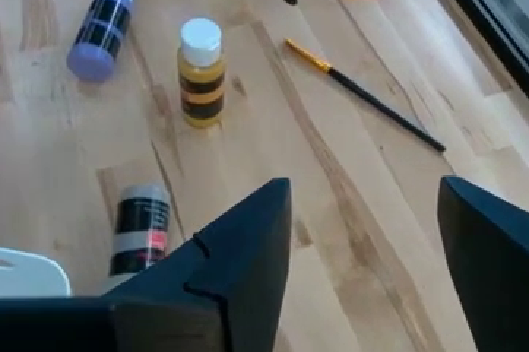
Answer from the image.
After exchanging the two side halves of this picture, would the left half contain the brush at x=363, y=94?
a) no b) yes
b) yes
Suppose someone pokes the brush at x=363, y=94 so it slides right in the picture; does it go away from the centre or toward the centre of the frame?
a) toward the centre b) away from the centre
b) away from the centre
